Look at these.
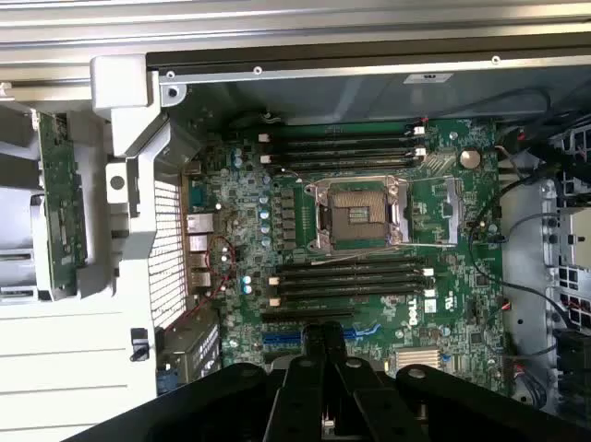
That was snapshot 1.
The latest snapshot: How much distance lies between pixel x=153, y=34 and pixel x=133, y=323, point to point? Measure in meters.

0.309

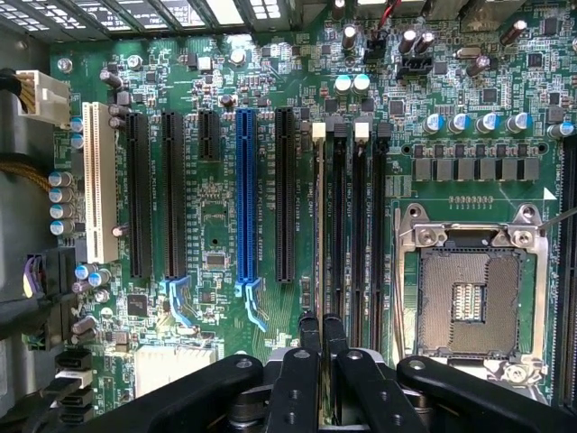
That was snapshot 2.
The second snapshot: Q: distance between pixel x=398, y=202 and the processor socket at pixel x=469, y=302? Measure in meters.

0.064

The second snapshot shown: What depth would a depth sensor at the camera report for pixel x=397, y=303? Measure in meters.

0.187

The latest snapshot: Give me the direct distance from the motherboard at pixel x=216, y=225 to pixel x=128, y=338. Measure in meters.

0.086

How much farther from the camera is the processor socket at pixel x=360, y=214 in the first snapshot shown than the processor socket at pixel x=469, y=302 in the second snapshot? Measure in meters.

0.175

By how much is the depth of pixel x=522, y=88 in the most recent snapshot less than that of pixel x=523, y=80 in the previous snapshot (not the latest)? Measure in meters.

0.067

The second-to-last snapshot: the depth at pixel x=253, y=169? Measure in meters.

0.359

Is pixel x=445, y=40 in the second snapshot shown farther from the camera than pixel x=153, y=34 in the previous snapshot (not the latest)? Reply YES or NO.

NO

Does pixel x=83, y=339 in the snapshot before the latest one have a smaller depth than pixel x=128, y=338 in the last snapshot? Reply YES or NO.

NO

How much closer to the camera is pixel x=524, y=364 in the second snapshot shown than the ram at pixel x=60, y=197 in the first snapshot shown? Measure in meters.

0.133

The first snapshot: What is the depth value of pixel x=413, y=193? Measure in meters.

0.360

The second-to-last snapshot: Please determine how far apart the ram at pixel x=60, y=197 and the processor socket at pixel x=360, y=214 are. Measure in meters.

0.274

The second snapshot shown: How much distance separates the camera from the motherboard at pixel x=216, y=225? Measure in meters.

0.197

